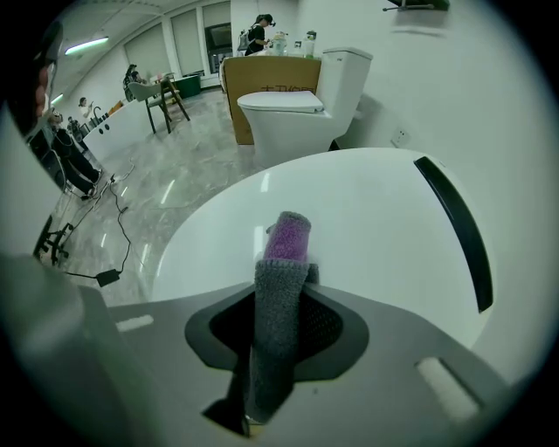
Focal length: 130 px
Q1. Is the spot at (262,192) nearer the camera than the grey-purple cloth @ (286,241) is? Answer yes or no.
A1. No

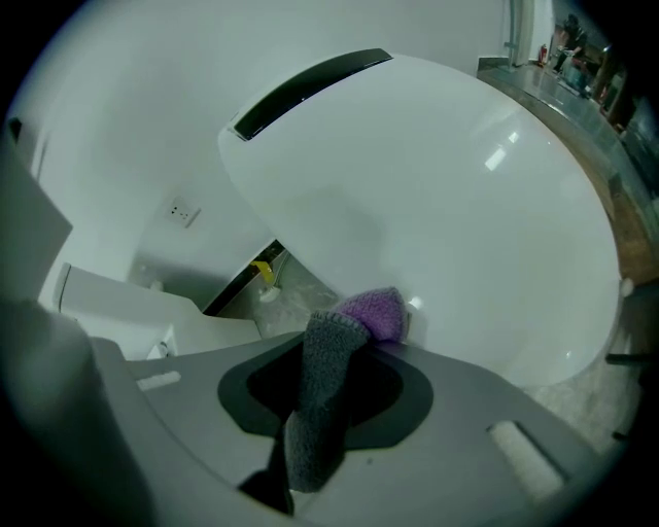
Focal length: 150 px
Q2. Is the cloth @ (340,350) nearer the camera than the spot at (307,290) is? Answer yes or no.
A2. Yes

